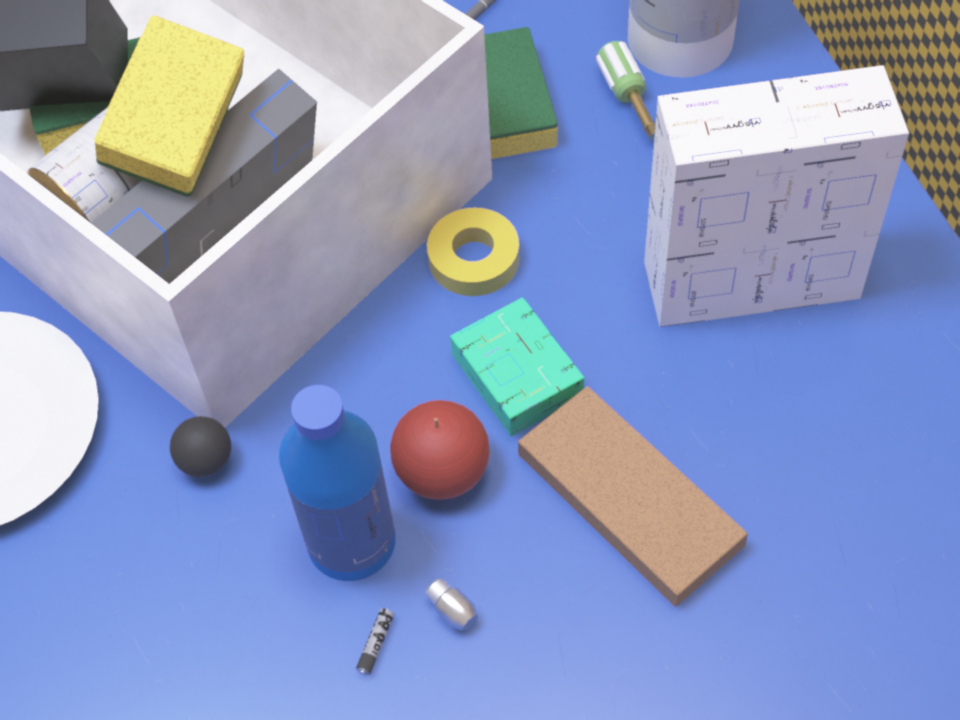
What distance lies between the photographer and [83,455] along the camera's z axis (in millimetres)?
1115

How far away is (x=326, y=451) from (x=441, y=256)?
28.2 centimetres

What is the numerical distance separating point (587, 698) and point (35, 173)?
0.533 meters

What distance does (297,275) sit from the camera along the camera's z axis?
3.548ft

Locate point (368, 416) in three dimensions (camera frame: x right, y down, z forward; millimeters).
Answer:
(-80, 41, 1122)

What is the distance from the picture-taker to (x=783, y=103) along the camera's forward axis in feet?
3.325

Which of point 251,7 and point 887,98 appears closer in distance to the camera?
point 887,98

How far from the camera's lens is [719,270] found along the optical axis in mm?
1099

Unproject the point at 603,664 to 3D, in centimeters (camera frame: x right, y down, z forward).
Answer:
(8.0, 19.8, 101.6)

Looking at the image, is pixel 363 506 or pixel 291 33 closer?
pixel 363 506

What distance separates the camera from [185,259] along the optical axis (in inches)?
46.03

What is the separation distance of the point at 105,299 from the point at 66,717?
283mm

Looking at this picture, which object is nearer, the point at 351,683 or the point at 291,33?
the point at 351,683

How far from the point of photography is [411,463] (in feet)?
3.419

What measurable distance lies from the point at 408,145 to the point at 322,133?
18.1 centimetres

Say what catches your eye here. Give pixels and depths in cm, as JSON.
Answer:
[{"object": "battery", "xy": [375, 641], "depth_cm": 102.0}]

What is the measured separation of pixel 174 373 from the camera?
1.089 m

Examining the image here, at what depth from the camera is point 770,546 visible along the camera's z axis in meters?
1.056
